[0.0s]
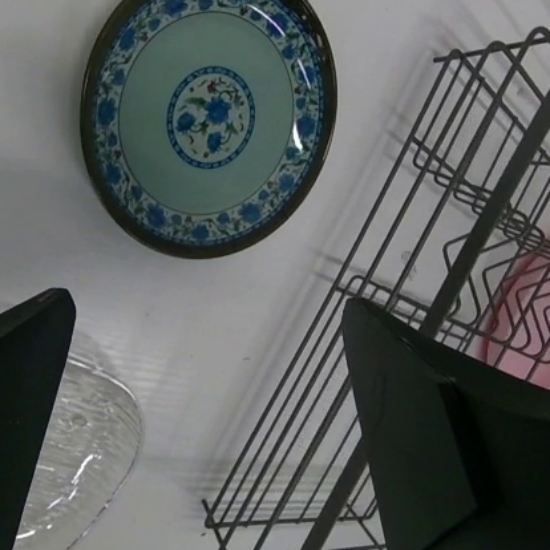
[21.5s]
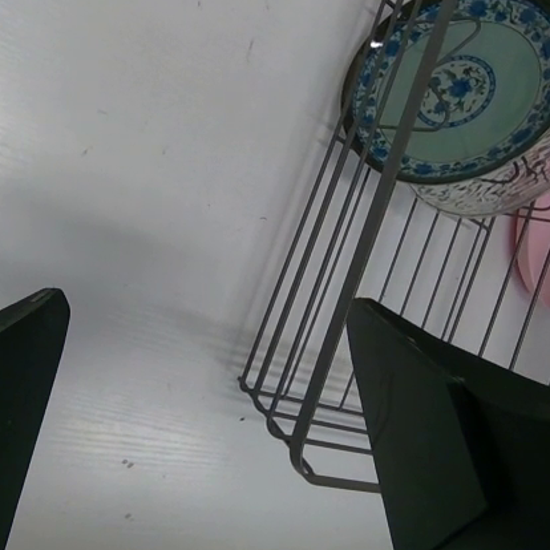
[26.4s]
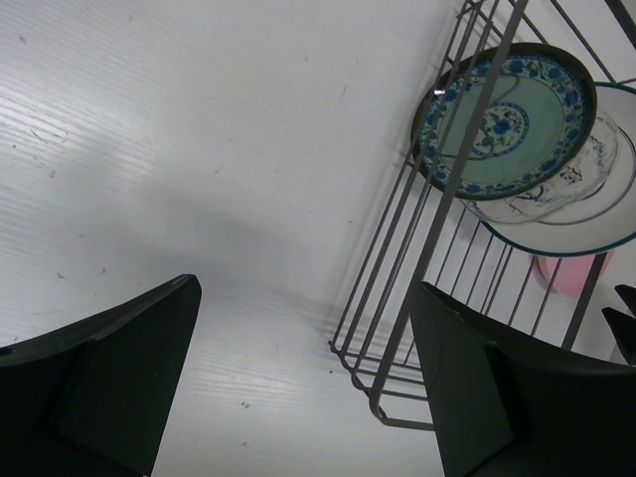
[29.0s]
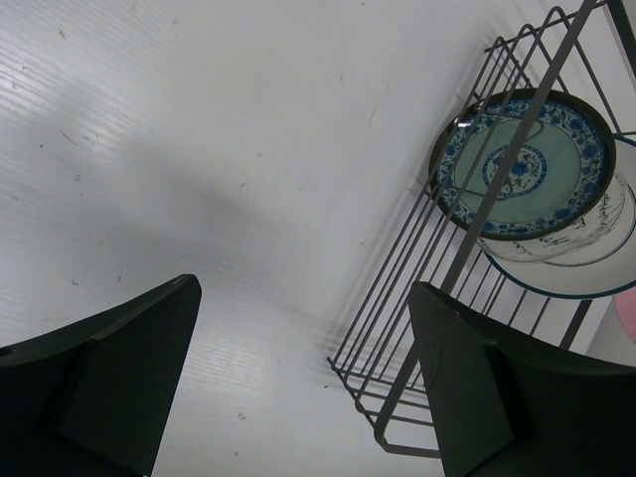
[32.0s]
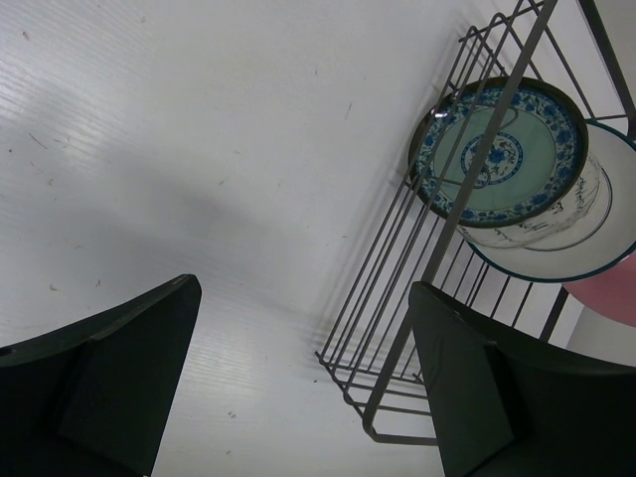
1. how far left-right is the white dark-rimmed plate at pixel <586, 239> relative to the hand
Right by 10.6 in.
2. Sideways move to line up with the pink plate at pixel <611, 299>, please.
Right by 11.3 in.
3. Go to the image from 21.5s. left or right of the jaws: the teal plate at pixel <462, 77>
Right.
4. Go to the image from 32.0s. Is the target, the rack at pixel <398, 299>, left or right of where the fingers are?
Right.
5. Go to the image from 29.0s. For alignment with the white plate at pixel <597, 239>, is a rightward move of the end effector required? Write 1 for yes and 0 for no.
1
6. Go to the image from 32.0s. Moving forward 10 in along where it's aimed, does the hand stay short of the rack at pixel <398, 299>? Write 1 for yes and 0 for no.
0
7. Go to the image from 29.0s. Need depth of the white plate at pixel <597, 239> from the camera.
13.7 in.
